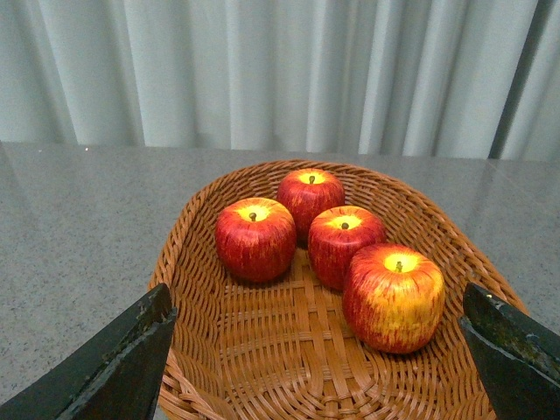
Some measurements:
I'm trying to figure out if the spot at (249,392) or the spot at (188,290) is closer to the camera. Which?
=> the spot at (249,392)
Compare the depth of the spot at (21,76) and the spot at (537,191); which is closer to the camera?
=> the spot at (537,191)
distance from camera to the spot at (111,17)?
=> ~59.8 centimetres
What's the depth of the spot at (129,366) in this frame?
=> ~7.4 centimetres
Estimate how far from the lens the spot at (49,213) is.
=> ~43.9 centimetres
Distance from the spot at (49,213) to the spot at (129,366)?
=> ~44.9 centimetres
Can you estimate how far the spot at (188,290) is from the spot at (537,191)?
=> ~53.5 centimetres
